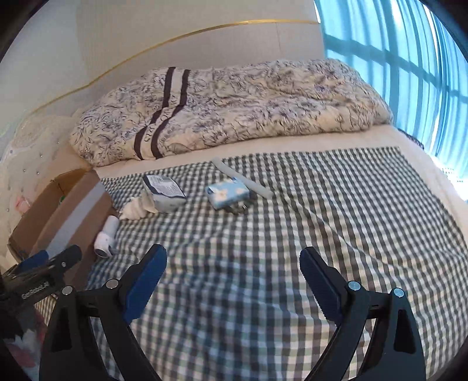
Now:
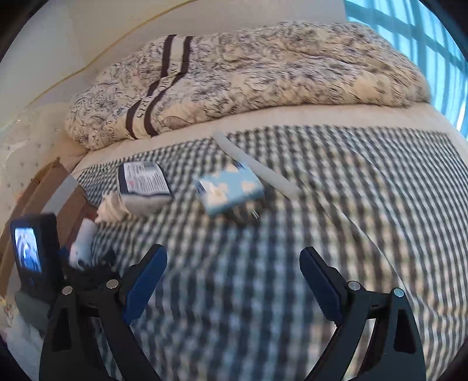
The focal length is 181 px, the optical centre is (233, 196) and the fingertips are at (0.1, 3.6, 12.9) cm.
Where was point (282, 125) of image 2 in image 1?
[262, 153]
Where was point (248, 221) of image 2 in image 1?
[240, 211]
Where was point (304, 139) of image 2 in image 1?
[276, 162]
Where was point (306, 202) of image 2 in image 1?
[276, 199]
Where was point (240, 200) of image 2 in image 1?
[235, 199]
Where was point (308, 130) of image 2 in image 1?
[280, 156]
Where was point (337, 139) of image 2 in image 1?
[299, 161]
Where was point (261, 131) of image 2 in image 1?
[247, 157]
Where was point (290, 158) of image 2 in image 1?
[266, 174]
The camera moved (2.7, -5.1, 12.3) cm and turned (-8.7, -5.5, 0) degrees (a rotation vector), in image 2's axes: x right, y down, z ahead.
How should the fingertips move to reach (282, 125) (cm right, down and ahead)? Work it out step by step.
In image 1: (262, 153)
Lens distortion: small
Without the rotation = (262, 153) rotated by (8.7, 5.5, 0) degrees = (282, 121)
Disparity in y = 121 − 125 = -4 px, too small to triangulate
Estimated depth ≈ 30.0 cm
Right of the camera ≈ 8.9 cm
Down from the camera ≈ -12.8 cm
Offset = (right, down, depth) − fingertips = (8.9, -12.8, 30.0) − (0.1, 3.6, 12.9) = (8.8, -16.4, 17.1) cm
If I closed now, would that point be between the fingertips? no
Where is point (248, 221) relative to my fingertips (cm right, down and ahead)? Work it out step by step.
In image 1: (240, 211)
Lens distortion: small
Without the rotation = (240, 211) rotated by (8.7, 5.5, 0) degrees = (258, 183)
Disparity in y = 183 − 221 = -38 px
Pixels from centre = 183 − 196 = -13 px
Depth = (focal length × move down − pixels from centre × move ahead) ÷ disparity = (181 × (-5.1) − (-13) × 12.3) ÷ (-38) = (-923.1 − (-159.9)) ÷ (-38) = -763.2 ÷ (-38) = 20.1 cm
Right of the camera = (x − centre x) × depth ÷ focal length = (248 − 233) × 20.1 ÷ 181 = 1.7 cm
Down from the camera = (y − centre y) × depth ÷ focal length = (221 − 196) × 20.1 ÷ 181 = 2.8 cm
Offset = (right, down, depth) − fingertips = (1.7, 2.8, 20.1) − (0.1, 3.6, 12.9) = (1.6, -0.8, 7.2) cm
If I closed now, would that point be between the fingertips? no
